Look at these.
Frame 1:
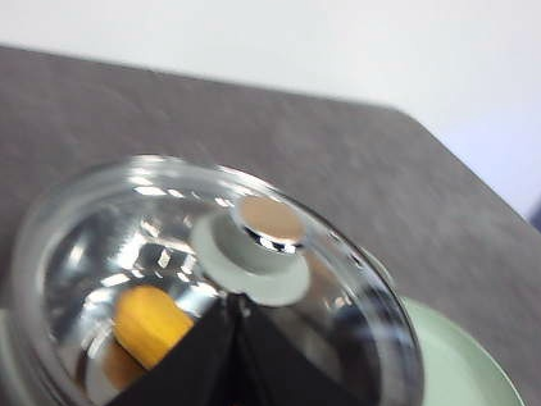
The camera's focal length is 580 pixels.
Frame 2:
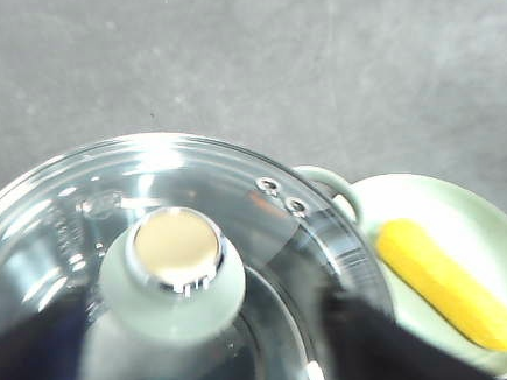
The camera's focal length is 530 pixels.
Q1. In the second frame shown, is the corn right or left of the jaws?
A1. right

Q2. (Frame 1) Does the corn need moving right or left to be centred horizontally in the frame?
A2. right

